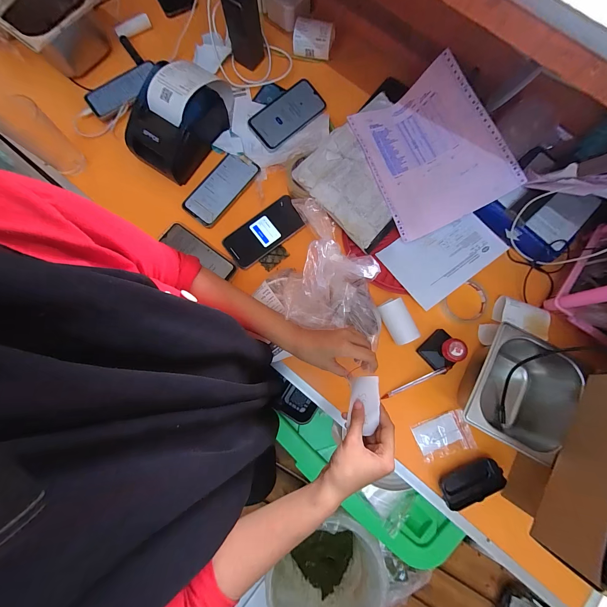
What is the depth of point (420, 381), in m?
0.527
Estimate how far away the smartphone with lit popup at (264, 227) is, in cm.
58.2
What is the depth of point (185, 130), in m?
0.512
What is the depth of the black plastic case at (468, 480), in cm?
50.8
